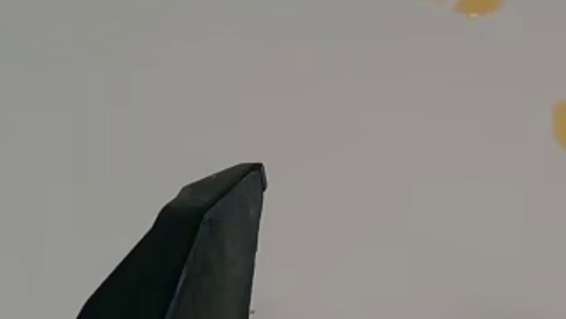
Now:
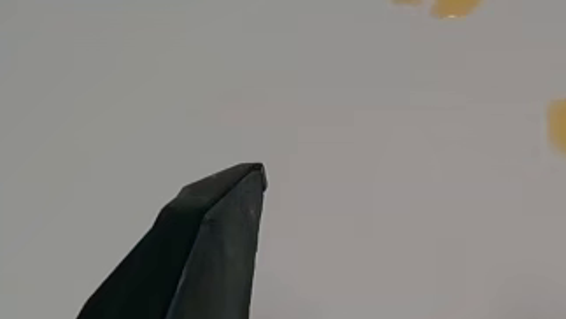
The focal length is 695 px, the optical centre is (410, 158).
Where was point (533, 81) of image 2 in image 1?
[543, 84]
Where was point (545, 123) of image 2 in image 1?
[551, 124]
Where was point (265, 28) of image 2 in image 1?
[295, 5]
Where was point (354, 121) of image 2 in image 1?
[372, 100]
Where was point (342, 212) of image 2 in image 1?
[353, 181]
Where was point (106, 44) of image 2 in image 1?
[142, 1]
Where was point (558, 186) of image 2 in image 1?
[556, 182]
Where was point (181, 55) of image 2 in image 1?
[213, 20]
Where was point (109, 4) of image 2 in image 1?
out of view
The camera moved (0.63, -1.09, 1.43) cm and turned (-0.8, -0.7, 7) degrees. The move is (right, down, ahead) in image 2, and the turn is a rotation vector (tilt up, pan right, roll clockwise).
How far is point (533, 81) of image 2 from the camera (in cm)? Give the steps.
In image 1: (543, 84)
Lens distortion: small
Without the rotation = (543, 84) rotated by (0.8, 0.7, -7) degrees = (541, 58)
Disparity in y = 58 − 81 = -23 px
Pixels from centre = 58 − 158 = -100 px
Depth = (focal length × move down − pixels from centre × move ahead) / disparity = (695 × (-1.09) − (-100) × 1.43) / (-23) = (-757.55 − (-143)) / (-23) = -614.55 / (-23) = 26.7 cm
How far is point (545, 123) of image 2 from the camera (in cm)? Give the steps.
In image 1: (551, 124)
Lens distortion: small
Without the rotation = (551, 124) rotated by (0.8, 0.7, -7) degrees = (554, 97)
Disparity in y = 97 − 123 = -26 px
Pixels from centre = 97 − 158 = -61 px
Depth = (focal length × move down − pixels from centre × move ahead) / disparity = (695 × (-1.09) − (-61) × 1.43) / (-26) = (-757.55 − (-87.23)) / (-26) = -670.32 / (-26) = 25.8 cm
